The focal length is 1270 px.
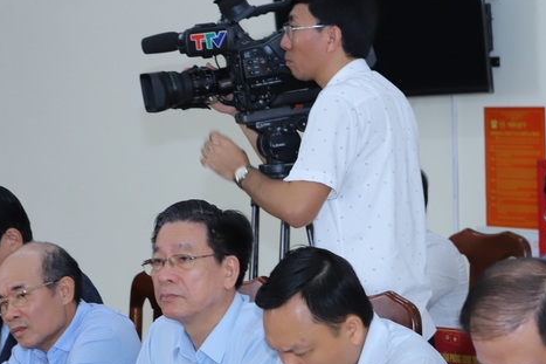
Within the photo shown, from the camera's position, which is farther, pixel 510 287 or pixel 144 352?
pixel 144 352

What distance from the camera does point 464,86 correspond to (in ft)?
14.3

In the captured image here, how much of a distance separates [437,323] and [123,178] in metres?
2.38

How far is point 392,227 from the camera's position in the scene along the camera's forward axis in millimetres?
2784

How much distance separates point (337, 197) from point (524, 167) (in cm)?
167

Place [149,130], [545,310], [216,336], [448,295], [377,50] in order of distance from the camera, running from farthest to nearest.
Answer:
[149,130] → [377,50] → [448,295] → [216,336] → [545,310]

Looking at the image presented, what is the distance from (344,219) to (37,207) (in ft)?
11.3

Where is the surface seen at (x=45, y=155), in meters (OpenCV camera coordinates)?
(-1.07, -0.13, 5.92)

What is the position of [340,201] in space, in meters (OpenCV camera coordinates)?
(0.15, 0.04, 2.80)

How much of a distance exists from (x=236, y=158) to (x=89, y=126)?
2946 mm

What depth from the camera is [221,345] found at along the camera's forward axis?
244 centimetres

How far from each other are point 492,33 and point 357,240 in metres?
1.81

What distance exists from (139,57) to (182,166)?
531mm

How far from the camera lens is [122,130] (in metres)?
5.61

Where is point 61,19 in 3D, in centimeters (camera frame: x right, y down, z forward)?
(-97, -74, 582)

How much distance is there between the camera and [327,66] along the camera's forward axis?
2.87m

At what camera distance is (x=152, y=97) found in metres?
3.21

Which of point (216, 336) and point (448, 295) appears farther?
point (448, 295)

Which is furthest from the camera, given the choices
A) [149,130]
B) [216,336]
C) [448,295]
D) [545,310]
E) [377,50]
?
[149,130]

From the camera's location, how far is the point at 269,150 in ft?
10.4

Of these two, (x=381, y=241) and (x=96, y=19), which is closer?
(x=381, y=241)

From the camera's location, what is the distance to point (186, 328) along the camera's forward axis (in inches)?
97.5

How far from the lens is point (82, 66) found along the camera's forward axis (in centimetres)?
575
